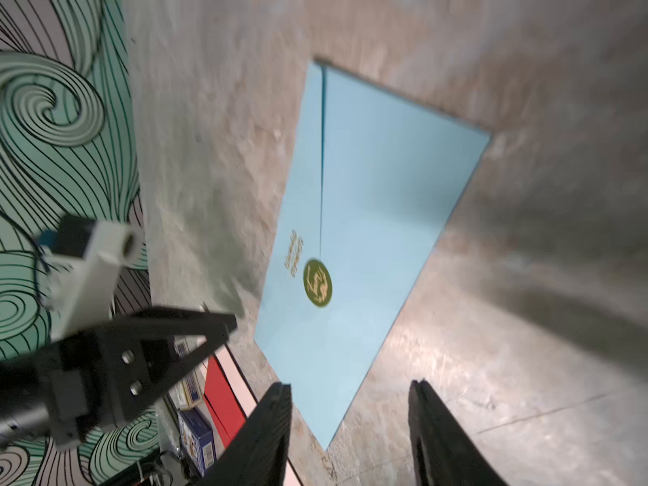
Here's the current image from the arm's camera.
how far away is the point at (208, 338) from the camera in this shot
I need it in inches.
I'd estimate 9.5 inches.
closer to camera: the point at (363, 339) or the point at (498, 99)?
I'd say the point at (498, 99).
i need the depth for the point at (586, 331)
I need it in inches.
About 3.4 inches from the camera.
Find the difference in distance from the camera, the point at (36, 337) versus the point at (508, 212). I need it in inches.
The gap is 16.5 inches.
